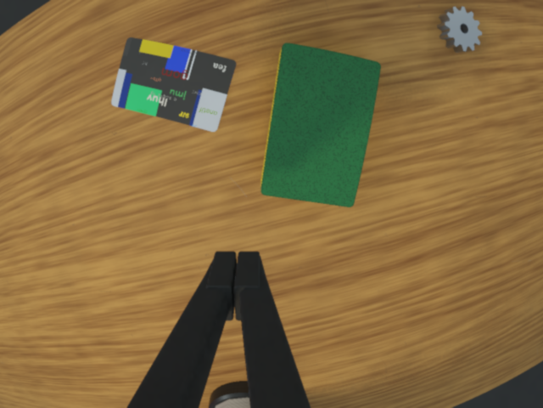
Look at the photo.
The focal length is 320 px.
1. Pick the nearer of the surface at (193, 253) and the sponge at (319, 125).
the sponge at (319, 125)
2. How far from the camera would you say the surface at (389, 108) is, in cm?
22.0 centimeters
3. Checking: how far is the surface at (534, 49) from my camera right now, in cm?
20.1 centimeters
